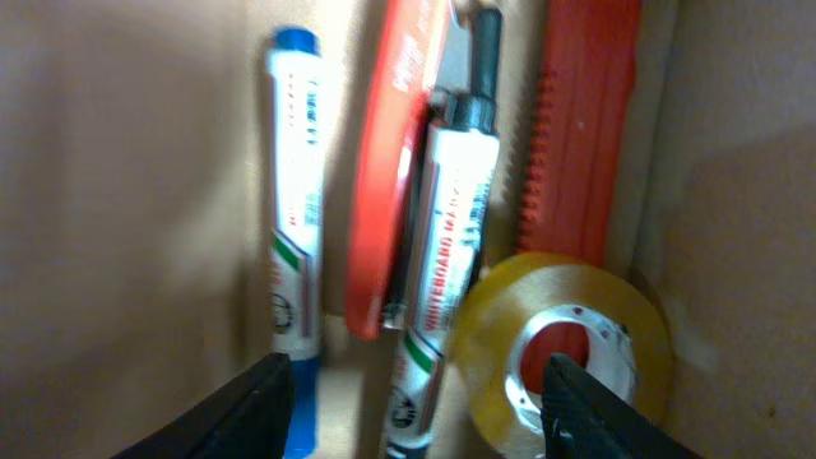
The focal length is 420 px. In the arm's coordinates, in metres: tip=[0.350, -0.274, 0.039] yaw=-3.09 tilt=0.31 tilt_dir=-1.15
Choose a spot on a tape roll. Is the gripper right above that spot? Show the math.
Tape roll: pixel (542, 291)
Spot straight below the gripper: (415, 343)
Gap right in the picture ≈ 0.032 m
Gap up in the picture ≈ 0.017 m
Picture right, in the arm's axes = (cos(yaw), sin(yaw)) = (cos(-3.09), sin(-3.09)) = (-0.999, -0.052)
Picture up, in the arm's axes = (-sin(yaw), cos(yaw)) = (0.052, -0.999)
Move = gap right · picture right + gap up · picture up = 0.032 · (-0.999, -0.052) + 0.017 · (0.052, -0.999) = (-0.031, -0.019) m
New position = tip + move = (0.350, -0.274) + (-0.031, -0.019) = (0.319, -0.293) m
Length of the move = √((-0.031)² + (-0.019)²) = 0.036 m
Lined up (within 0.02 m)? 0.036 ≥ 0.02, so no
